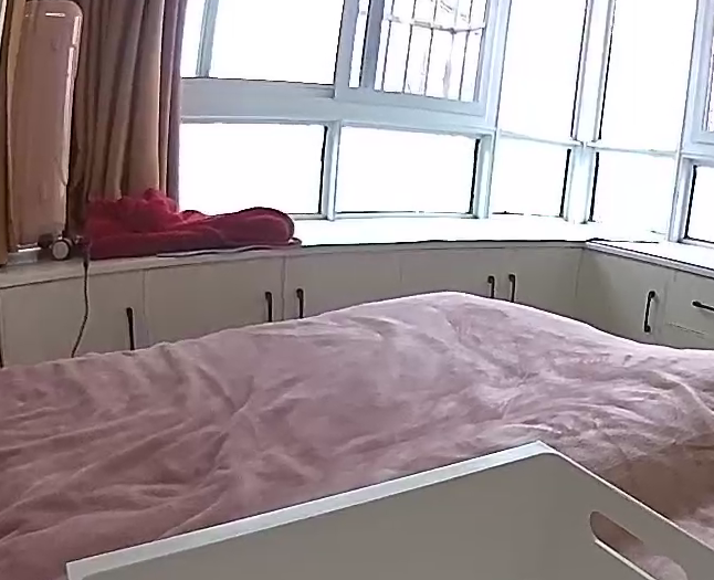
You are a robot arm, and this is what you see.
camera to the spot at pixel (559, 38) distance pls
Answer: In camera coordinates, the spot at pixel (559, 38) has a depth of 283 cm.
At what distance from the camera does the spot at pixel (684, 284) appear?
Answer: The distance from the camera to the spot at pixel (684, 284) is 186 cm.
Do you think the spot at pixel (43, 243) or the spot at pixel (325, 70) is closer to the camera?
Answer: Between the spot at pixel (43, 243) and the spot at pixel (325, 70), the one closer to the camera is the spot at pixel (43, 243).
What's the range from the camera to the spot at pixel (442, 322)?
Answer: The scene depth at the spot at pixel (442, 322) is 110 cm.
